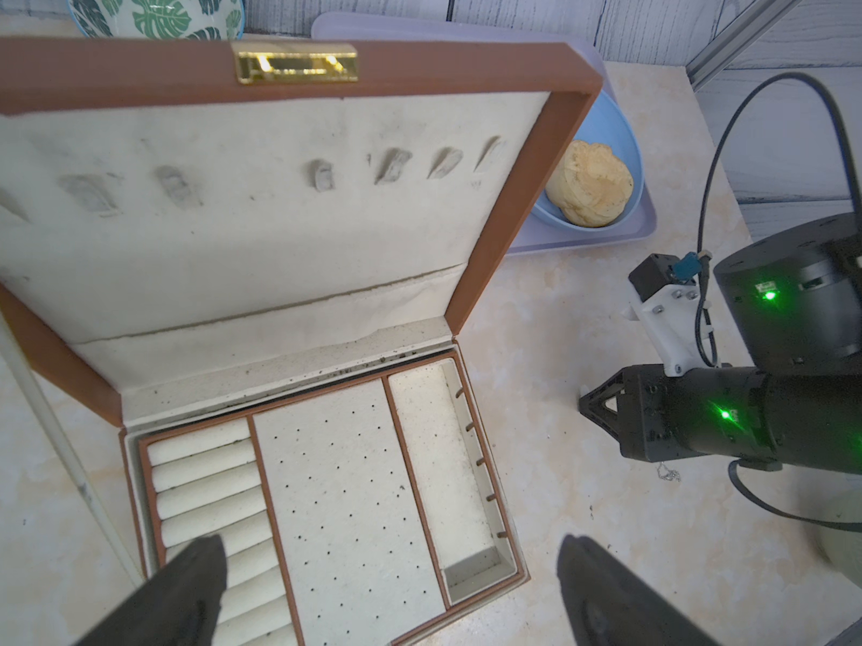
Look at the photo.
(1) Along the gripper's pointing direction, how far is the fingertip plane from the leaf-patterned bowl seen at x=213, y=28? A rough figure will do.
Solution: I'd say 35 cm.
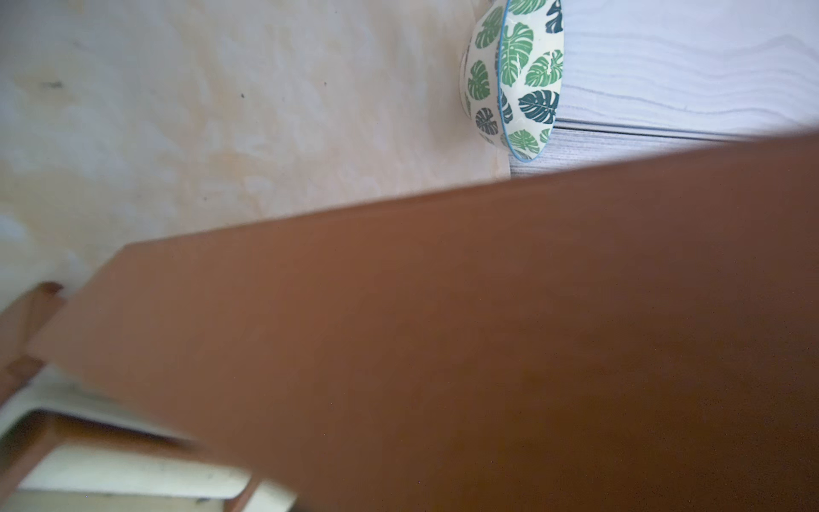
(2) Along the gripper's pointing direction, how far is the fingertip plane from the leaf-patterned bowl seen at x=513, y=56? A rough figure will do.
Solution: I'd say 22 cm.
